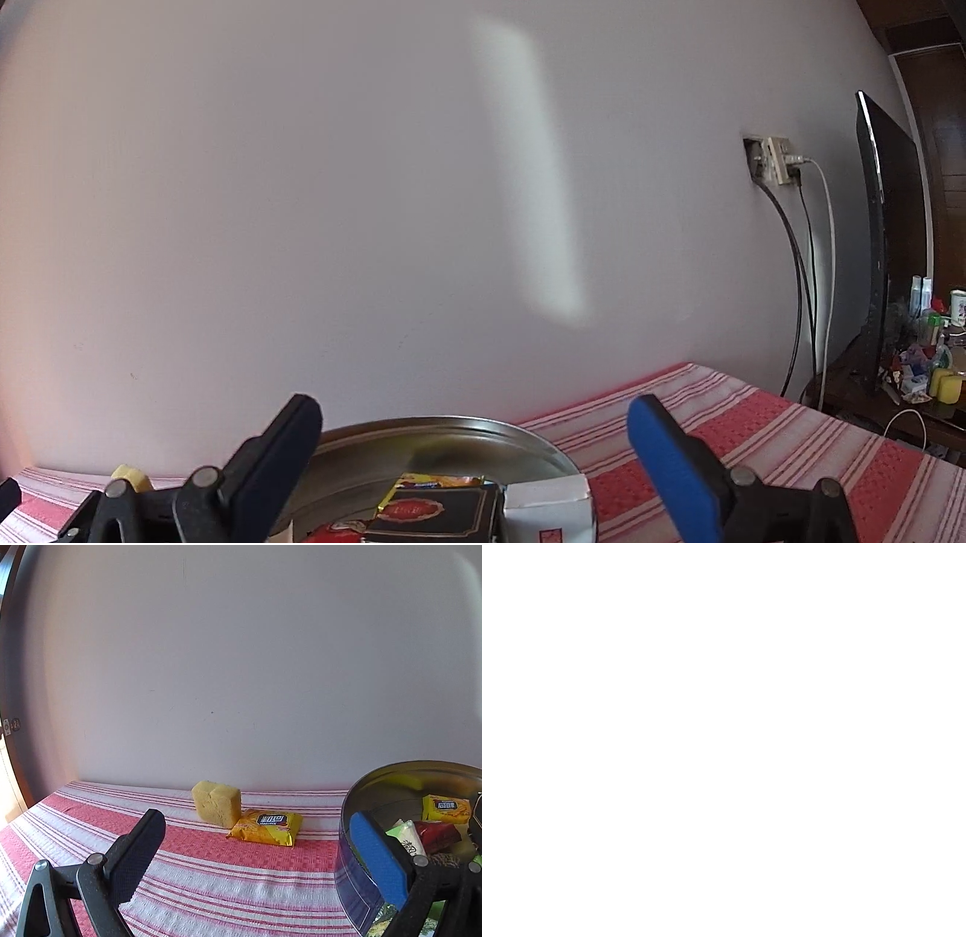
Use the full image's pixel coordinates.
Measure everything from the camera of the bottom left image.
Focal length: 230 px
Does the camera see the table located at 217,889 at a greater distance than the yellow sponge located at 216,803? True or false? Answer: False.
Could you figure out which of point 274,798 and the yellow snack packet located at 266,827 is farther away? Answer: Point 274,798.
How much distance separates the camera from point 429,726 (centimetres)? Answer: Approx. 28.5 centimetres.
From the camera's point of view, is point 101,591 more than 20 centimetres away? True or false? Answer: True.
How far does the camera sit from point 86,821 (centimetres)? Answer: Approx. 32.8 centimetres.
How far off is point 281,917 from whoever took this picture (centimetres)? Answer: Approx. 15.2 centimetres.
